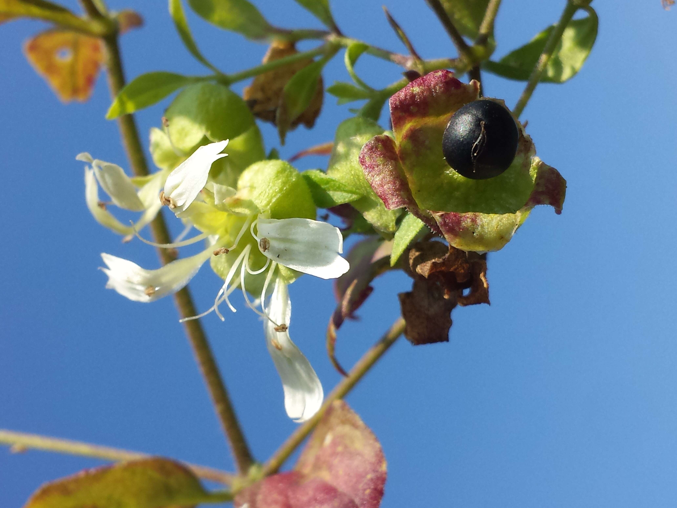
camera depth of the fuzzy green bract located at <439, 182> (centimeters): 10
the flower cluster longest visible dimension (centimeters): 3
camera range to the shiny black fruit (centimeters): 9
